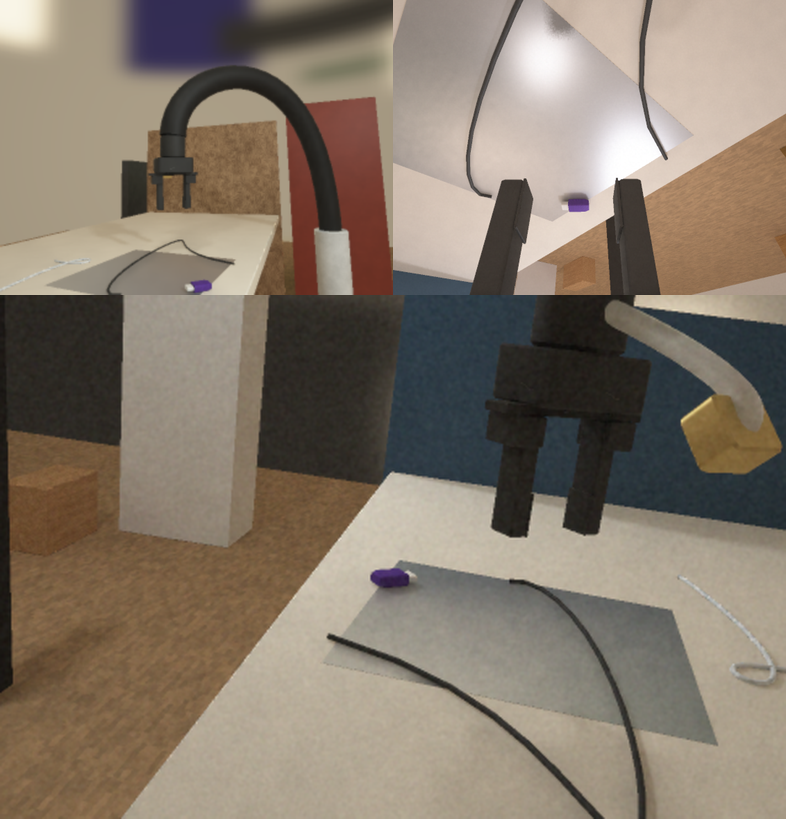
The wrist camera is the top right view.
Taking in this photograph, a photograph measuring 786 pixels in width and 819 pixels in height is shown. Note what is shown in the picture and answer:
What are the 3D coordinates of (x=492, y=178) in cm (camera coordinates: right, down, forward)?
(-12.4, 3.9, 30.5)

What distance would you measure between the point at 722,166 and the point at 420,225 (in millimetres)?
1778

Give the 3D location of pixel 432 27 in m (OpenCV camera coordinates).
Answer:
(-0.113, -0.087, 0.174)

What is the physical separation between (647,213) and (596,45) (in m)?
2.150

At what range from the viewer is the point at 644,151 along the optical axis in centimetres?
27.4

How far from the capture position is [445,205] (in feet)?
1.157

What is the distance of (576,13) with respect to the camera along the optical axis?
0.558 ft

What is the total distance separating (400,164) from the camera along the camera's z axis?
11.13 inches

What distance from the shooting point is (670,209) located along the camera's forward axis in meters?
2.124

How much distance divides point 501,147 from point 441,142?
0.062 metres

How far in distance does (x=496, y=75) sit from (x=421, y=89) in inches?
2.79

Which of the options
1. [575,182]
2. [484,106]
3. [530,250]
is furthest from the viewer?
[530,250]

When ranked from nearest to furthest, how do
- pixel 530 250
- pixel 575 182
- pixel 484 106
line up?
pixel 484 106 → pixel 575 182 → pixel 530 250

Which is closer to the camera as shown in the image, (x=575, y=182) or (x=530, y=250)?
(x=575, y=182)

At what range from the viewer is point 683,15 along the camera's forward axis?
172mm

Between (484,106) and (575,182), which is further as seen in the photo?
(575,182)

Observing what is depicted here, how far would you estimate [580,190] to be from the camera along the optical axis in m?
0.328

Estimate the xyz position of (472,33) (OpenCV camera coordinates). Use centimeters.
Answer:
(-8.6, -8.4, 17.8)

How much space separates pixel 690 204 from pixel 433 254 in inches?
78.09

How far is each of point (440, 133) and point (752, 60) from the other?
0.973 ft

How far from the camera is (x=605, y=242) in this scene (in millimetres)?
2619

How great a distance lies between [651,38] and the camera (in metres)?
0.183
